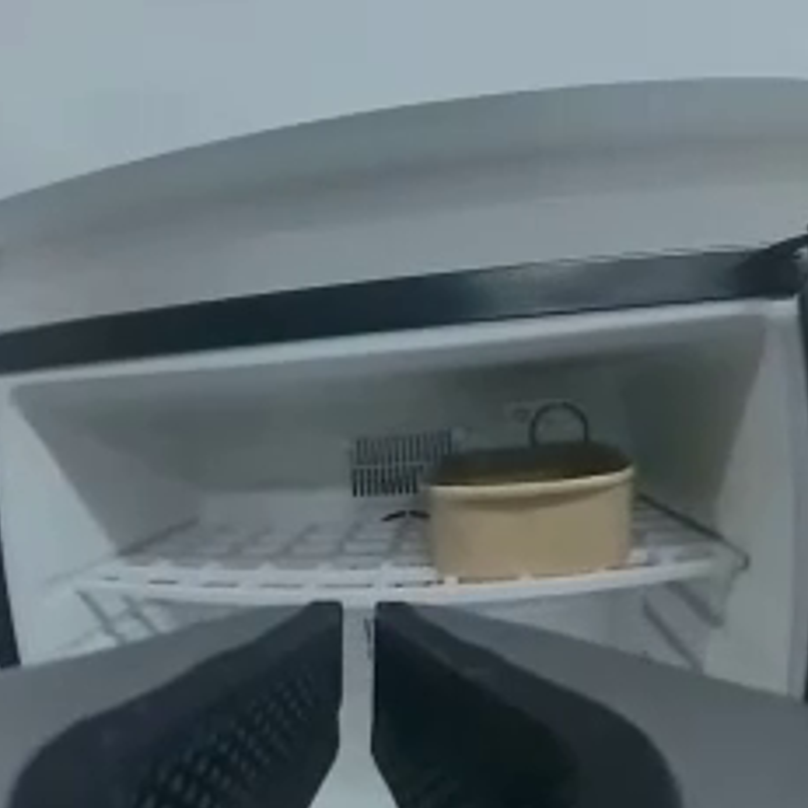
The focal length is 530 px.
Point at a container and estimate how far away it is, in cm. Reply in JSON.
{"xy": [529, 512], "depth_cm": 23.0}
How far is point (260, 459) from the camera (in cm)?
42.6
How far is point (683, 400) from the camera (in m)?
0.281
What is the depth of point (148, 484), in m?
0.358
